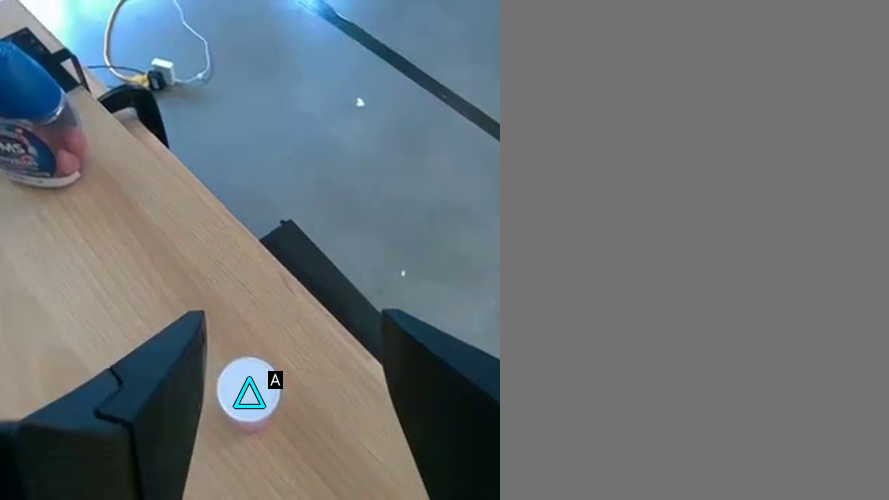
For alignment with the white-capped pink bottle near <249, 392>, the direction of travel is left.
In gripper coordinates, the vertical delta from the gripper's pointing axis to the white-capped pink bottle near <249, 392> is 0.064 metres down.
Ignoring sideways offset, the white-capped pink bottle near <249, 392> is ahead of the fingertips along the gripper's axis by 0.057 metres.
